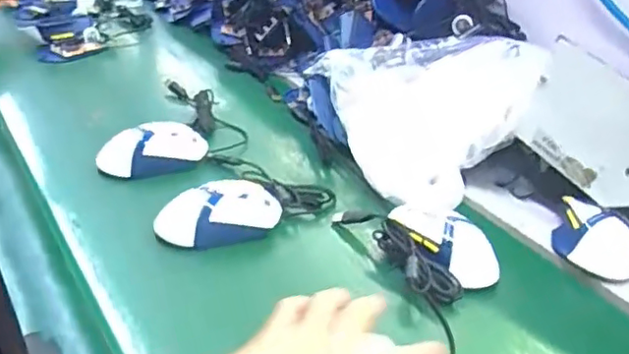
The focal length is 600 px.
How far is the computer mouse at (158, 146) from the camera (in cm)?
70.0
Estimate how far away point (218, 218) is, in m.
0.58
